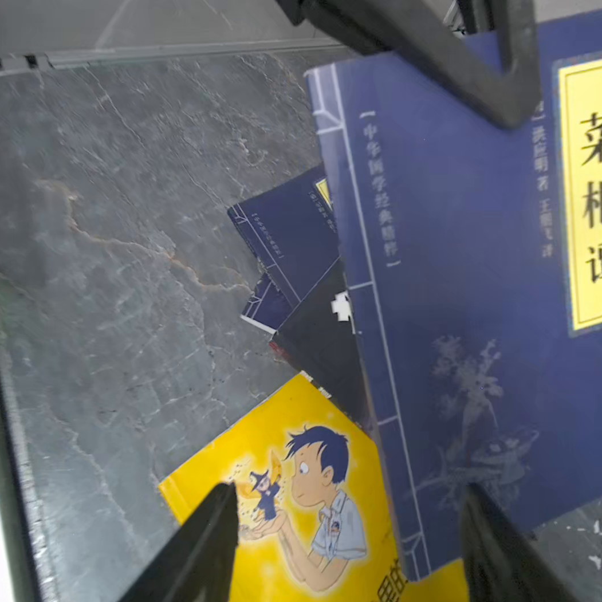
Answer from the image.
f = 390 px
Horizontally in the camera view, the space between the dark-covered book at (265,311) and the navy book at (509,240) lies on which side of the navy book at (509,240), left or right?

left

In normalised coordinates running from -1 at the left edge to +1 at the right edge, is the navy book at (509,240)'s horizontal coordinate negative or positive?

positive

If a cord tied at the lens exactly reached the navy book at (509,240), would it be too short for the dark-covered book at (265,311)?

yes

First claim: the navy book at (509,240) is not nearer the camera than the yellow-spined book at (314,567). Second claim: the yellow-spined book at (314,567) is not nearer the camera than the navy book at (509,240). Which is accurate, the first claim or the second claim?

the second claim

